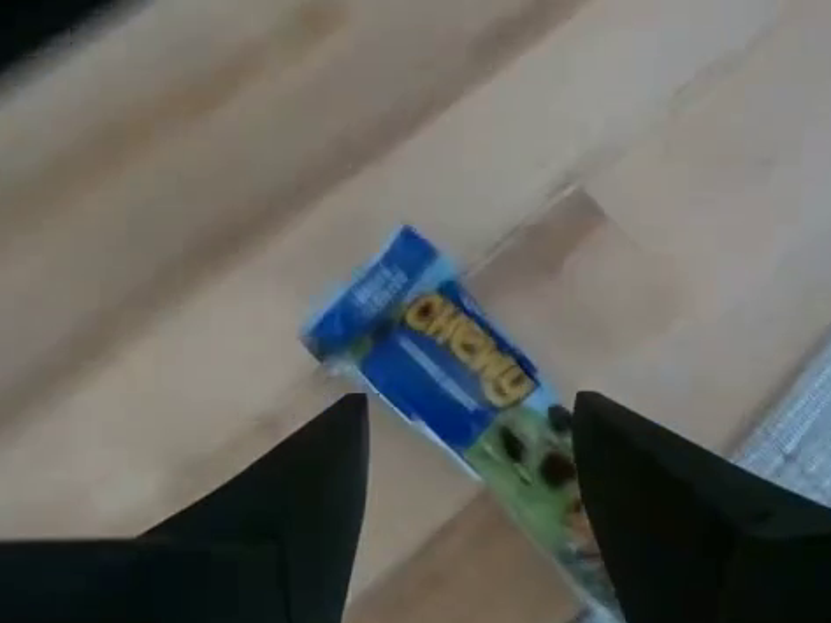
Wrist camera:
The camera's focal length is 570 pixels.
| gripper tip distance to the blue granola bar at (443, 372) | 1.9 cm |
